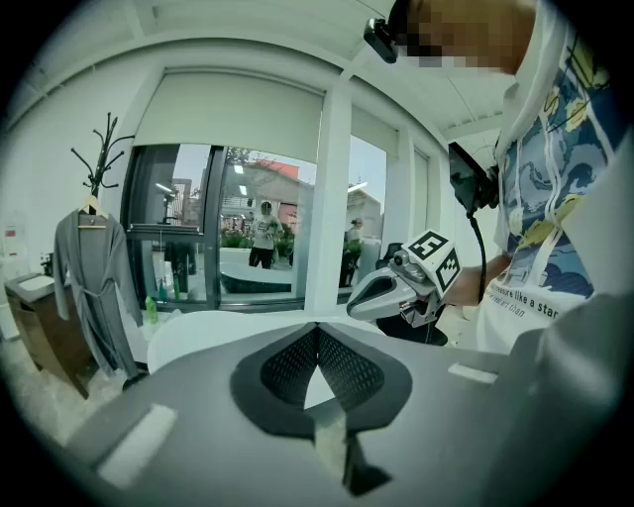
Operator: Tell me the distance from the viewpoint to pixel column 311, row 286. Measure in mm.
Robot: 1140
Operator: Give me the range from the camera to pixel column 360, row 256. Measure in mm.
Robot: 1631
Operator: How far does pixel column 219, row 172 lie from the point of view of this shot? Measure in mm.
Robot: 883
